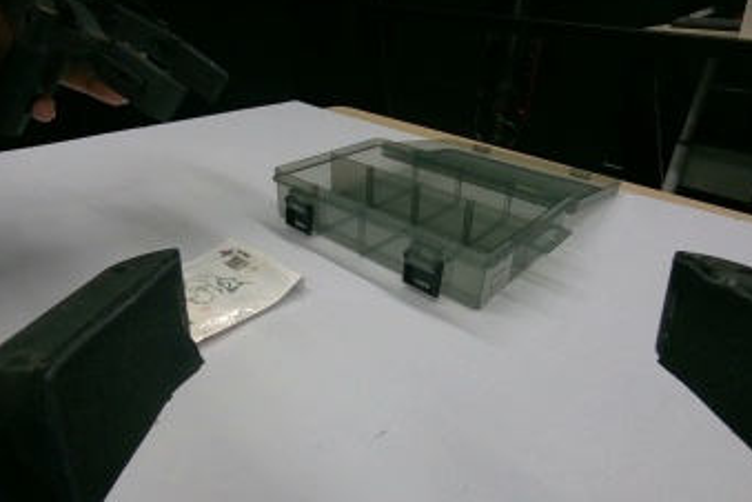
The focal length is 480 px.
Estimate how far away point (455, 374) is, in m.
0.25
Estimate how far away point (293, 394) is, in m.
0.23
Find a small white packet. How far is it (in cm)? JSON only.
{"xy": [236, 280], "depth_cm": 30.9}
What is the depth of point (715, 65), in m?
1.41
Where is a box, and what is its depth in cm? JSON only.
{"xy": [446, 212], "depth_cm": 36.4}
